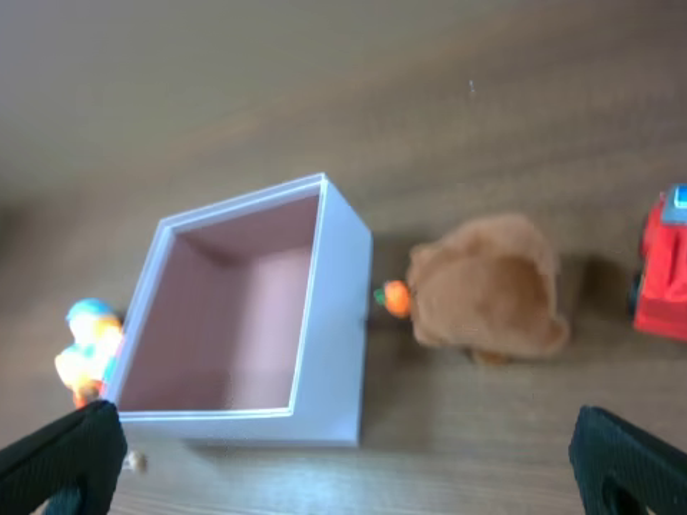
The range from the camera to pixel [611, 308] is 31 centimeters.
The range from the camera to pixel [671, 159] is 34 centimeters.
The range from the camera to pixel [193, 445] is 42 centimeters.
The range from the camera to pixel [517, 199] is 39 centimeters.
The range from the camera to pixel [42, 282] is 71 centimeters.
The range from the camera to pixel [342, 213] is 39 centimeters.
